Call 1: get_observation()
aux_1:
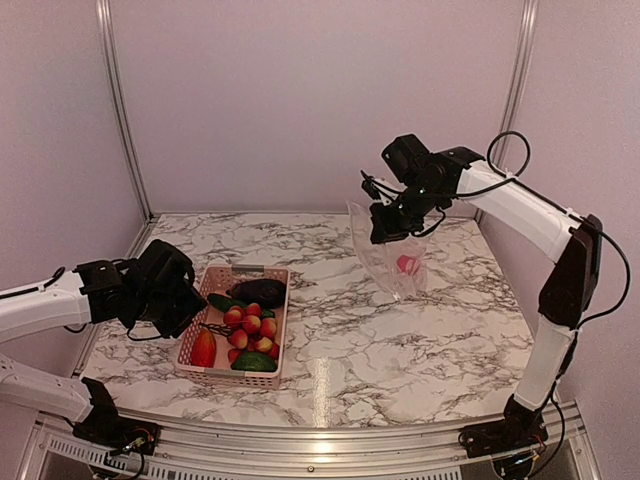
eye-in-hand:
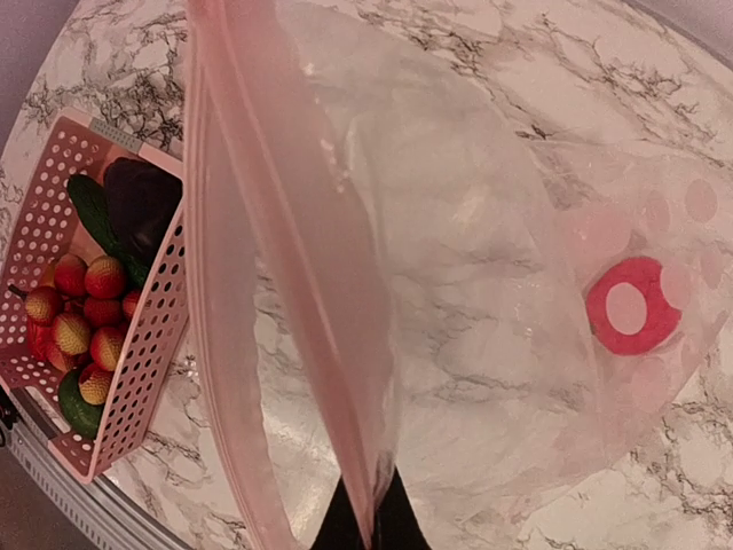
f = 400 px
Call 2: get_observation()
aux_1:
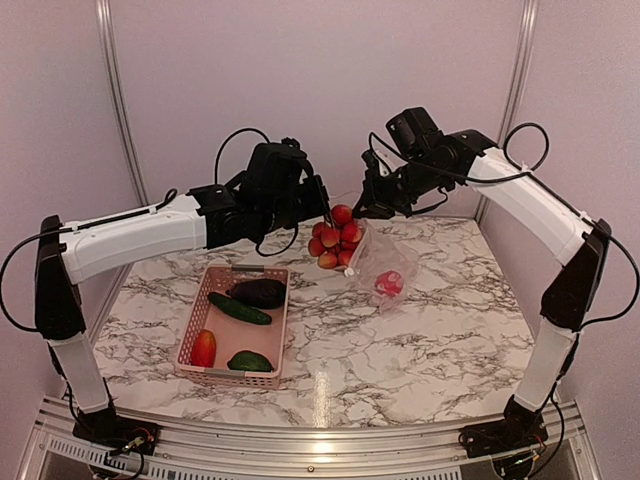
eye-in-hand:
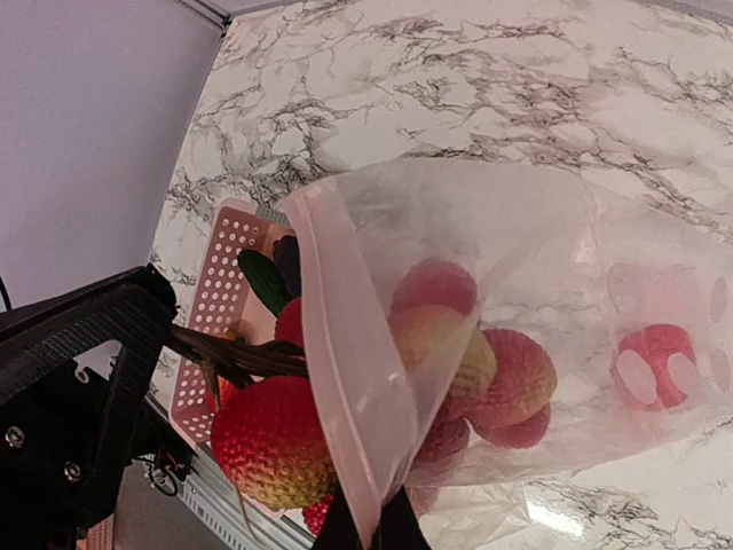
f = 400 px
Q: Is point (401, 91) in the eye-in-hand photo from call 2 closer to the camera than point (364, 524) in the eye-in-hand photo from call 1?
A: no
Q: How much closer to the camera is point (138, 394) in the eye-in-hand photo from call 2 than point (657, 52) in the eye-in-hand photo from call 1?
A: 16 cm
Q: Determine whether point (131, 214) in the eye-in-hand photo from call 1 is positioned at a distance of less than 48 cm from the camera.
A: yes
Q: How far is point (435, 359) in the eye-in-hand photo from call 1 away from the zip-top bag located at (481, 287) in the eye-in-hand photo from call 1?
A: 6 cm
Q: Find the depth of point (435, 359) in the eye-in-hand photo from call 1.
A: 29 cm
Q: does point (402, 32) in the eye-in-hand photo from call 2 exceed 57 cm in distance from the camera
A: no
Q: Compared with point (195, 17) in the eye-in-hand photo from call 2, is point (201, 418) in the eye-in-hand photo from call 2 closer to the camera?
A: yes
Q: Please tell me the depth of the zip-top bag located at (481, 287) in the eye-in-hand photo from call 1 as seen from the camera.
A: 28 cm
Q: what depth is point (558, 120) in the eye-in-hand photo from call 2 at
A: 32 cm
